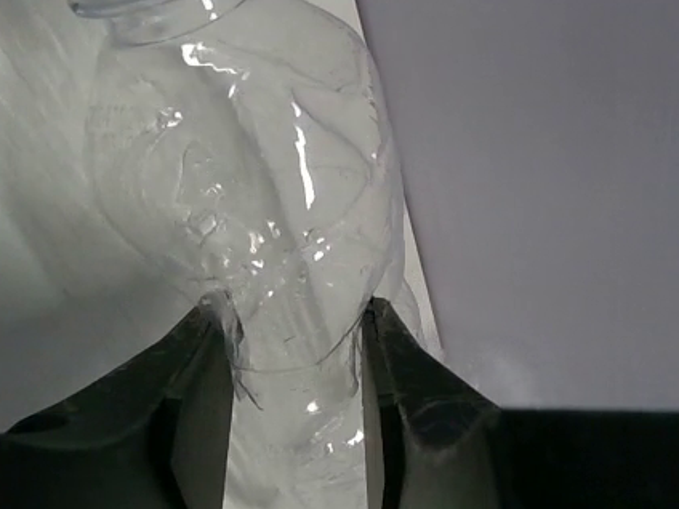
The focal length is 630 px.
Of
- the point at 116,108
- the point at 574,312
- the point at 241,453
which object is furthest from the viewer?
the point at 574,312

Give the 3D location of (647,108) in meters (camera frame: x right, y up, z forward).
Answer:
(0.090, 0.043, 0.184)

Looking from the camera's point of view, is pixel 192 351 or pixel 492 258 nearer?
pixel 192 351

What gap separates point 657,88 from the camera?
178mm

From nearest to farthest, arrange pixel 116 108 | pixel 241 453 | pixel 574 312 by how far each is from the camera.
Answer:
pixel 116 108 < pixel 241 453 < pixel 574 312

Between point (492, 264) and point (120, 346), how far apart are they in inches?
6.55

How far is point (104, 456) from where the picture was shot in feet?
0.201

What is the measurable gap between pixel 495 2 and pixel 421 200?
0.310ft

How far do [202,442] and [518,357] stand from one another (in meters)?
0.227

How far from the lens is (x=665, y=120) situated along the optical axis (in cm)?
18.4

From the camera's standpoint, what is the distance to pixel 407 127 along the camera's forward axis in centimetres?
23.7

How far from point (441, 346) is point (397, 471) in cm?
24.9

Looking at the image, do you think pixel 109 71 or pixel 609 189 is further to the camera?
pixel 609 189

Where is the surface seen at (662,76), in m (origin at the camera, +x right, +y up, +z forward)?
(0.090, 0.050, 0.175)

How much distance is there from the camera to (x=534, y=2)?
0.585 feet

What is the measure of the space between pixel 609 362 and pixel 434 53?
0.156 m

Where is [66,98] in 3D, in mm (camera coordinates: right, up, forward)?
(-57, 32, 127)

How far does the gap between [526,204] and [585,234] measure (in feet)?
0.077

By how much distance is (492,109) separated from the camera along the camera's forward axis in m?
0.212

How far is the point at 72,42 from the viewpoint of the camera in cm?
12.6

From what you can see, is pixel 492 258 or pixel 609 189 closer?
pixel 609 189

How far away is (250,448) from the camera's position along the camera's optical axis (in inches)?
7.84

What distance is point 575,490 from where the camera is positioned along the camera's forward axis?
36 mm
